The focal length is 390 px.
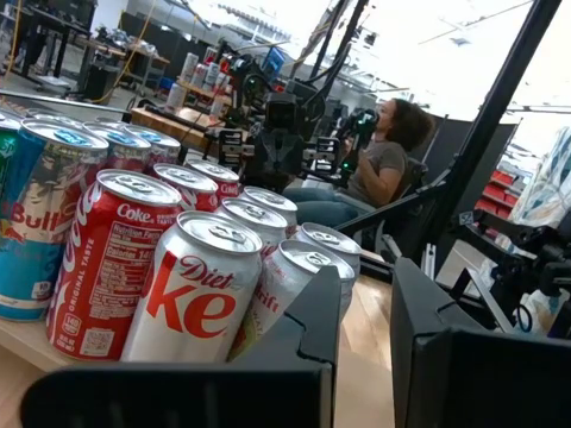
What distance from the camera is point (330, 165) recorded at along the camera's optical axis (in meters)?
0.644

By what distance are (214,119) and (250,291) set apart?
6.655 feet

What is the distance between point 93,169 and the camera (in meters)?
0.267

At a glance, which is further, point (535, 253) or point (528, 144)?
point (528, 144)

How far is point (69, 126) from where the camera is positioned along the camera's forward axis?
0.936 feet

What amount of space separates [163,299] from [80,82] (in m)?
5.937

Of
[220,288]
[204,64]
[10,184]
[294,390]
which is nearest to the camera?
[294,390]

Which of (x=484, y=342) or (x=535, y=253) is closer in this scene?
(x=484, y=342)

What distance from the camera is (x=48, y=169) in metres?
0.250

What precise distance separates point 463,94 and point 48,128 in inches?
196.97

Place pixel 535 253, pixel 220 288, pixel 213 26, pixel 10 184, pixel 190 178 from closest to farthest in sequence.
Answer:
pixel 220 288
pixel 10 184
pixel 190 178
pixel 535 253
pixel 213 26

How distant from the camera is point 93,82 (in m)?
5.202

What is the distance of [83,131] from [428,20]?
5137mm

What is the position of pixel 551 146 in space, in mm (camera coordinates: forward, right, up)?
(2579, 1857, 470)

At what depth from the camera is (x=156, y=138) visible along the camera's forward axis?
374 millimetres

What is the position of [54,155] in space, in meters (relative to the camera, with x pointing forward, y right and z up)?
(0.248, -0.145, 0.037)

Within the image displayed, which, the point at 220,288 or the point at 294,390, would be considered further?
the point at 220,288

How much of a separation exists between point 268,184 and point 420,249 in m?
0.343

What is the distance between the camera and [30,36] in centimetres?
495.2

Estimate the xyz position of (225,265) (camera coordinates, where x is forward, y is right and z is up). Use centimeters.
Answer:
(22.0, -3.4, -2.9)

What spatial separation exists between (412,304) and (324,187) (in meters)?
1.954

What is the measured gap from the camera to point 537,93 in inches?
165.42

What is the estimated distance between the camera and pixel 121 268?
0.243 meters
